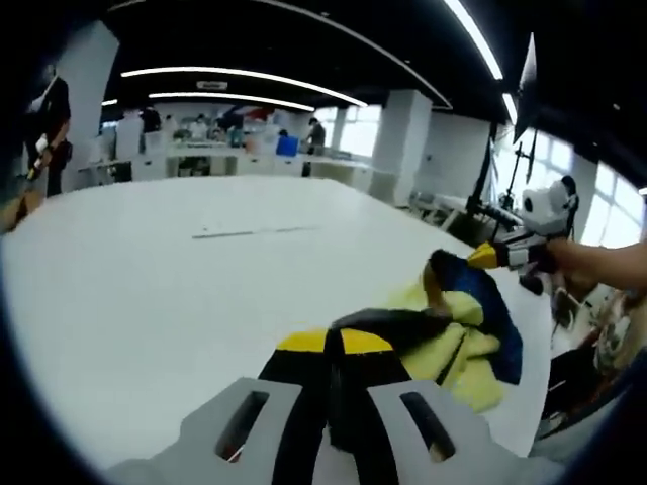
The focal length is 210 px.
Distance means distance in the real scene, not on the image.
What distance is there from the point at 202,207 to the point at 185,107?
5896 millimetres

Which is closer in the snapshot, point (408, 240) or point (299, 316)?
point (299, 316)

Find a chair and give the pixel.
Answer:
[563,309]

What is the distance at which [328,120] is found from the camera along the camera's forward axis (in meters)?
5.584

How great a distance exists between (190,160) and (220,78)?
224.5cm

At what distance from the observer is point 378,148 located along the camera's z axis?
13.458ft

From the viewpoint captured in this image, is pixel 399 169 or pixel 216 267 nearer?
pixel 216 267

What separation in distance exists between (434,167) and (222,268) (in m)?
4.714

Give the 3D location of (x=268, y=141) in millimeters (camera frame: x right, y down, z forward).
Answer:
(-723, -1082, 2172)

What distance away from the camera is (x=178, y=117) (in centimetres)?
386.6

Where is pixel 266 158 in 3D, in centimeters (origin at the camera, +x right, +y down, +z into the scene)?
(-72.7, -87.9, 216.7)

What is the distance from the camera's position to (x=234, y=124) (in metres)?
4.763

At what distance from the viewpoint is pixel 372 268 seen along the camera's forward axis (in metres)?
0.381

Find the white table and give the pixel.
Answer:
[151, 293]

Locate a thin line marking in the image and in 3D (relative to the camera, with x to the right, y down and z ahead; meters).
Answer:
[252, 232], at (-0.164, -0.011, 0.418)

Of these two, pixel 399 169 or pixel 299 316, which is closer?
pixel 299 316

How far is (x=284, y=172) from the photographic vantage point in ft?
7.630

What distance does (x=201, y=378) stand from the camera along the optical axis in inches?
5.36

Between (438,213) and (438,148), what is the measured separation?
7.863 feet

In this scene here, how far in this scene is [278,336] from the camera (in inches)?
8.18
